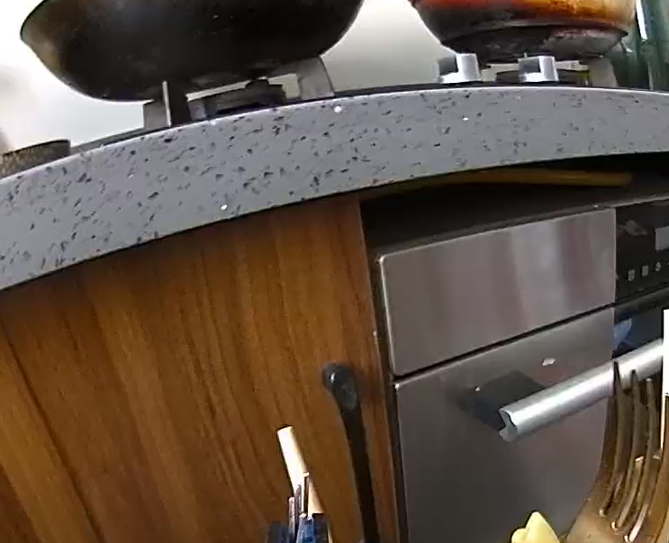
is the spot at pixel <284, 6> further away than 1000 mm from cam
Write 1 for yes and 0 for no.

0

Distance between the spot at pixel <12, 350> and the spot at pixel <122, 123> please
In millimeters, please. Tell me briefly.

Looks like 594 mm.

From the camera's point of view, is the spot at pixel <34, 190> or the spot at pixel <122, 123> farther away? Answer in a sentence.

I'd go with the spot at pixel <122, 123>.

